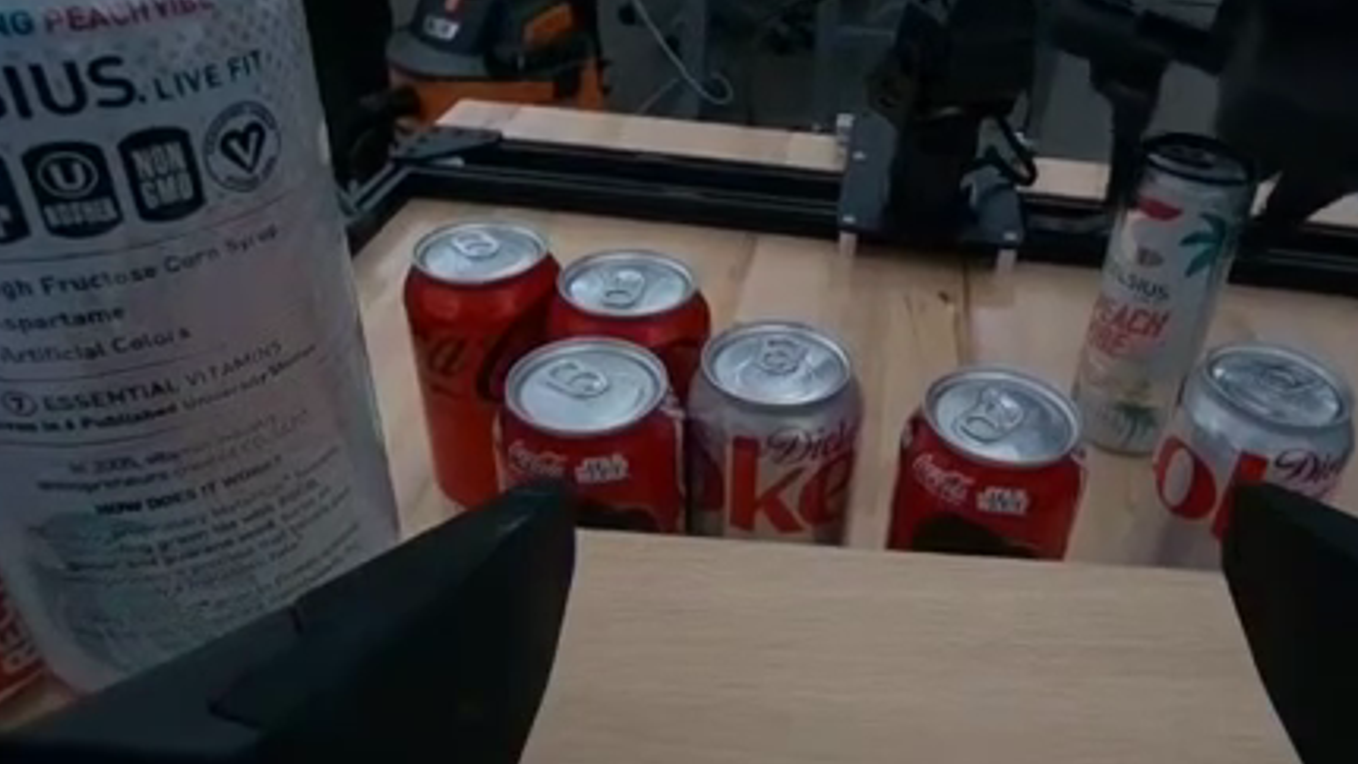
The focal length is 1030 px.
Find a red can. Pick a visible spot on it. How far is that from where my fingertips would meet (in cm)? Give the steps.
Where the fingertips would meet: at (913, 535), depth ≈ 11.0 cm
Red can: at (592, 408), depth ≈ 33.7 cm
Ahead = object depth − fingertip depth = 33.7 − 11.0 = 22.7 cm
Right of the fingertips ≈ -8.5 cm
Down from the fingertips ≈ -0.2 cm
Straight-line distance = √(ahead² + right² + down²) = √(22.7² + (-8.5)² + (-0.2)²) = 24.2 cm
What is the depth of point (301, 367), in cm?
14.5
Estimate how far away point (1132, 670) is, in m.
0.23
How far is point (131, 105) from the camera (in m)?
0.11
